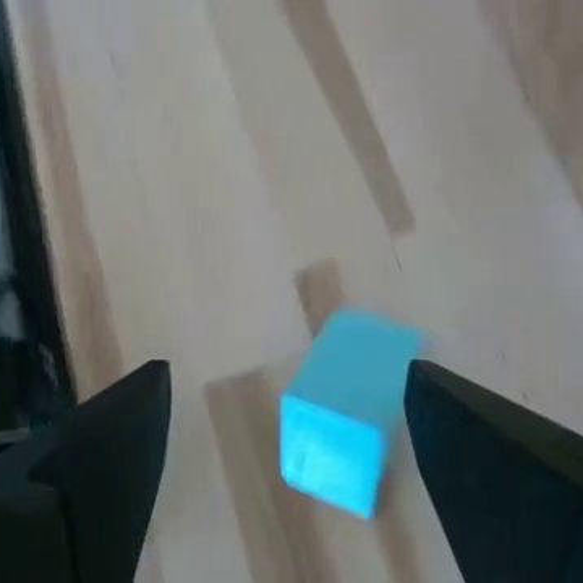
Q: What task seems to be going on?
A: Picking up or placing a block
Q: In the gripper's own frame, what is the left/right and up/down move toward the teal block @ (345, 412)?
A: That's 0.016 m to the right and 0.020 m down.
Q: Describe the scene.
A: A bright blue block sits on a light wooden surface with darker brown strips. Two black gripper jaws reach in from the bottom corners, and part of a dark object shows at the left edge. The picture is slightly blurry.
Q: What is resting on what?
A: A blue block on a wooden surface
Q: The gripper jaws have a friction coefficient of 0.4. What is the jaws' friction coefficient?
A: The gripper jaws' friction coefficient is 0.4.
